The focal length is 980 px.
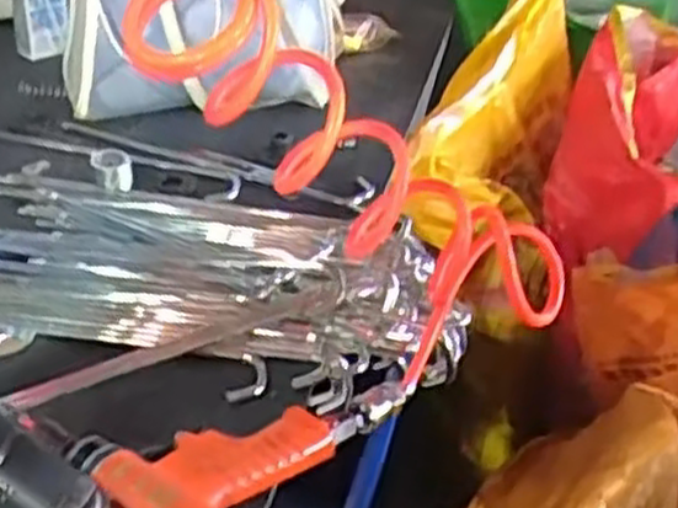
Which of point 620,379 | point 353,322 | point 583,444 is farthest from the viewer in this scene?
point 620,379

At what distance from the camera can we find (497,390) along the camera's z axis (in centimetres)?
118.9

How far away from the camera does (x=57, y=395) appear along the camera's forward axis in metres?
0.611

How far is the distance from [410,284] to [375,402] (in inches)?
5.01

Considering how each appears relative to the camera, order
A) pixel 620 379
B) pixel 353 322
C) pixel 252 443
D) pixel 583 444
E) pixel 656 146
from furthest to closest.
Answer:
pixel 656 146 → pixel 620 379 → pixel 583 444 → pixel 353 322 → pixel 252 443

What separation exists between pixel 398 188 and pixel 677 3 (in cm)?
81.6

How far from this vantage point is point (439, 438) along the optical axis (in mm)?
1220

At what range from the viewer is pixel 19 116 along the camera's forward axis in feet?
3.335

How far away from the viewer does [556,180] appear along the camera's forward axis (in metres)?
1.102

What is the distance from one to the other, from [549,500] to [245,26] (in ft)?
1.868

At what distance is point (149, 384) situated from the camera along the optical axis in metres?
0.637

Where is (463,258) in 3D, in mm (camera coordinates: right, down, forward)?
(80, 4, 651)

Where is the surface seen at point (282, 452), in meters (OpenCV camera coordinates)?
(-0.033, 0.116, 0.567)

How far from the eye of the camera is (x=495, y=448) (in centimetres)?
122.5

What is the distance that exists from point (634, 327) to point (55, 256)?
0.582 metres

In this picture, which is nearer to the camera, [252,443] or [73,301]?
[252,443]

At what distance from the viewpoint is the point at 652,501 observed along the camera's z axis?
3.024 feet

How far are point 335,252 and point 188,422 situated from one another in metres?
0.195

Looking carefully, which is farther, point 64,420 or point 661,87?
point 661,87

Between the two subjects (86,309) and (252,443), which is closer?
(252,443)

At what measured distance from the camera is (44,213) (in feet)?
2.703

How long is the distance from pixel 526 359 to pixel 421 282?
1.539ft

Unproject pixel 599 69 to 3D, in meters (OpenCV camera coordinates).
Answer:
(0.278, -0.197, 1.096)
